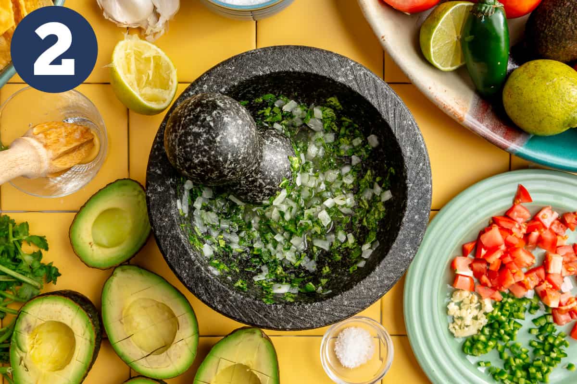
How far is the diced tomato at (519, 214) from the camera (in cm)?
65.2
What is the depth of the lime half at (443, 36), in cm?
61.3
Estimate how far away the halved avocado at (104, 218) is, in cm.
63.2
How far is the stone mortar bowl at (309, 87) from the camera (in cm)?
55.9
